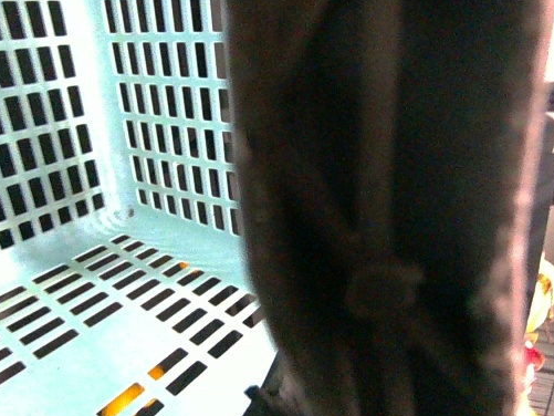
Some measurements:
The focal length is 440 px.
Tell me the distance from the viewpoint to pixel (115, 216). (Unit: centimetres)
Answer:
35.0 cm.
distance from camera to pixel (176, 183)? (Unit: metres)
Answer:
0.318 m, roughly.
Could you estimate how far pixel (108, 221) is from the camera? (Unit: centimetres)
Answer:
34.8 cm from the camera.
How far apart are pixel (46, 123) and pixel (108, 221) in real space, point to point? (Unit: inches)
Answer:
Roughly 3.4 in.
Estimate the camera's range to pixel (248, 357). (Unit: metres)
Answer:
Approximately 0.240 m.
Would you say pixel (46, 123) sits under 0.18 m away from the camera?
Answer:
no
